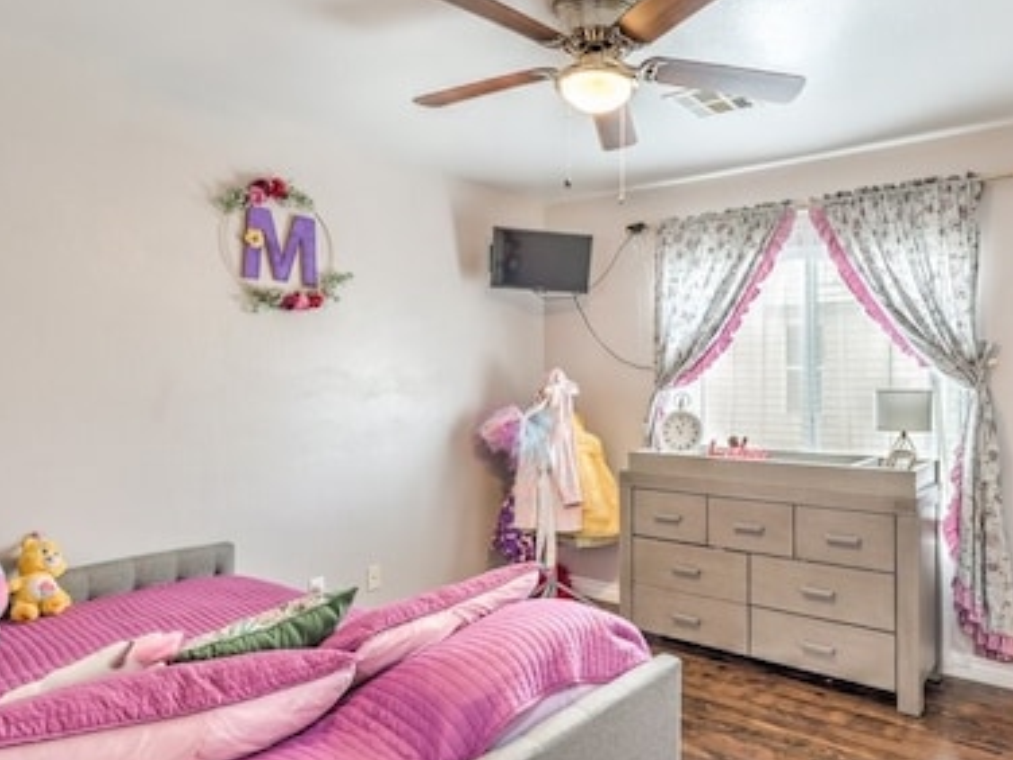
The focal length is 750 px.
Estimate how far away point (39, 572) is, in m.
2.51
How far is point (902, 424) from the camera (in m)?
3.37
